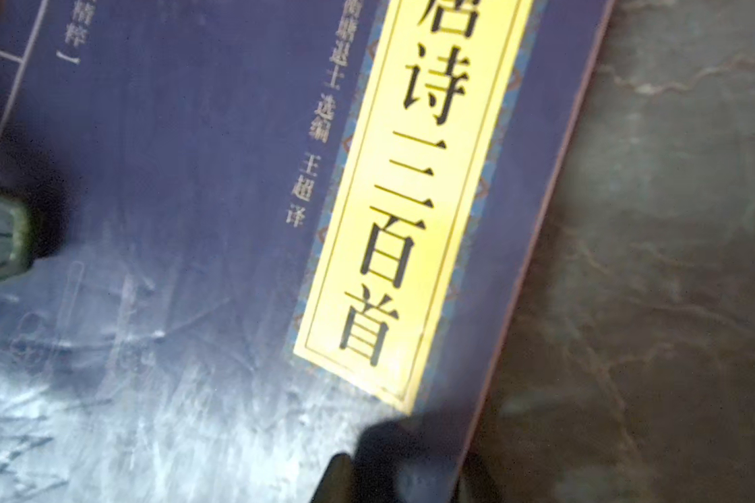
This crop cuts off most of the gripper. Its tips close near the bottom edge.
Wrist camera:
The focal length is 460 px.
the dark blue book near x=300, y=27 along-axis offset from the fingertips: 5cm
Aim at the dark blue book image vertical direction: up
